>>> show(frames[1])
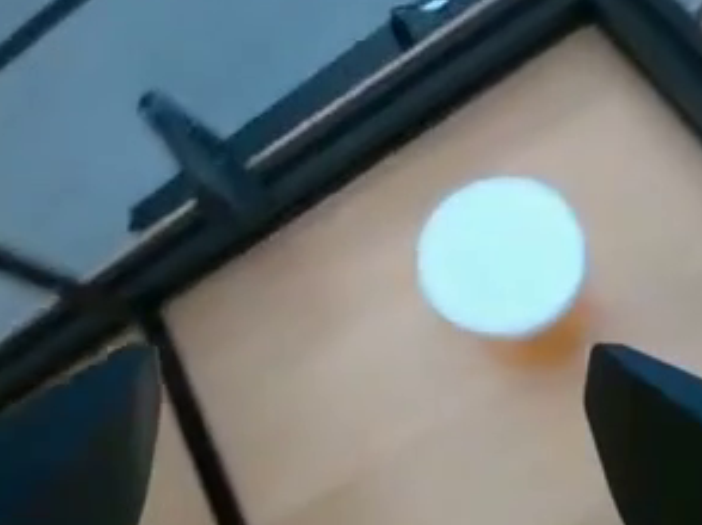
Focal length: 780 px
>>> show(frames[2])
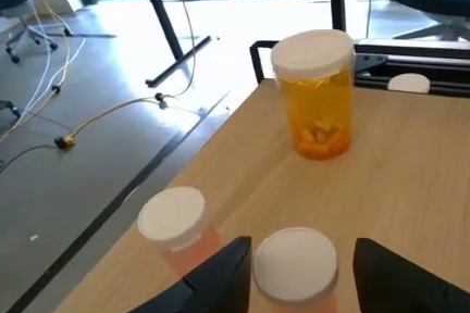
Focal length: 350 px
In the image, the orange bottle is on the right.
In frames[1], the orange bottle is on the right.
